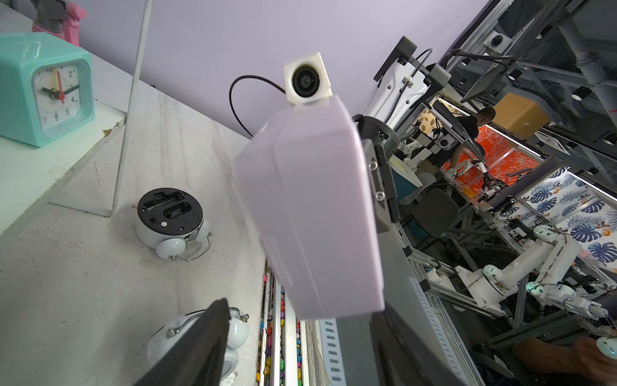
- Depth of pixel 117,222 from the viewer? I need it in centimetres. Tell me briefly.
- Approximately 32.0 centimetres.
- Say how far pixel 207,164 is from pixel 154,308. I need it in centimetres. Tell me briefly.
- About 31.2 centimetres.
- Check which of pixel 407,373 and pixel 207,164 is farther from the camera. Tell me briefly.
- It's pixel 207,164.
